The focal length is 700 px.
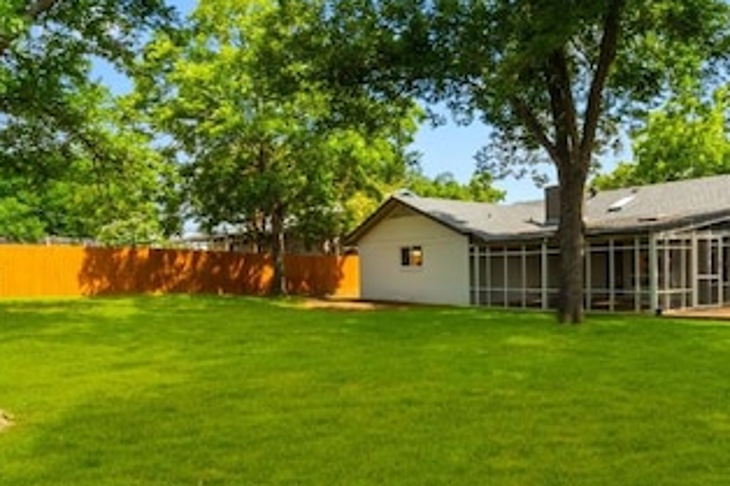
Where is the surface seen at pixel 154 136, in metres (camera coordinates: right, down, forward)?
(-7.54, -3.95, 27.93)

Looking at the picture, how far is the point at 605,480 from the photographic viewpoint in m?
4.48

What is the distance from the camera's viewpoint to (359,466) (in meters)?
5.13

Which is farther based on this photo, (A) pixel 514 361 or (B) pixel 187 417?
(A) pixel 514 361

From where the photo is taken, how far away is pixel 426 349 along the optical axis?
35.8 ft

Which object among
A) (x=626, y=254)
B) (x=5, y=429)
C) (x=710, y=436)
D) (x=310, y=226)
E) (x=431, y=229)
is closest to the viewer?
(x=710, y=436)

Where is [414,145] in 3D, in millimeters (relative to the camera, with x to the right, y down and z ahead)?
(2255, -4095, 29666)

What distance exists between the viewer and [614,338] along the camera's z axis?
11.6m

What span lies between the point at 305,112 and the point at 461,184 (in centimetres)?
2776

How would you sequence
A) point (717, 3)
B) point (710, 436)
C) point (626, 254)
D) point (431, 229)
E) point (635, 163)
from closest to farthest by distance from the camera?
point (710, 436), point (717, 3), point (626, 254), point (431, 229), point (635, 163)

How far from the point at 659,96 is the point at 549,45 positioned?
645cm

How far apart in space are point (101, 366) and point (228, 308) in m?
10.8

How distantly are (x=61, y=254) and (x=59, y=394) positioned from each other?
22.2m

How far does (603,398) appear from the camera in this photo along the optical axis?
6.84m

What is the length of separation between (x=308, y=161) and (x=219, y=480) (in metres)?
21.6

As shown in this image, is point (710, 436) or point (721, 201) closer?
point (710, 436)

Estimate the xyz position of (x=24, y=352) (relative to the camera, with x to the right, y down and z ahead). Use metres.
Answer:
(-5.07, 1.69, 11.83)

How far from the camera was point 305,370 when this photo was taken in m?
9.27

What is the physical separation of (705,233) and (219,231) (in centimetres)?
2181

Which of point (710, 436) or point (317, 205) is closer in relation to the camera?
point (710, 436)

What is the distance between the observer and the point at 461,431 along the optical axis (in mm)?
5919

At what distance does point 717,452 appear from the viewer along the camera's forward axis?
4.88m

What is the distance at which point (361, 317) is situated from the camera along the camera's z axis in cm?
1736
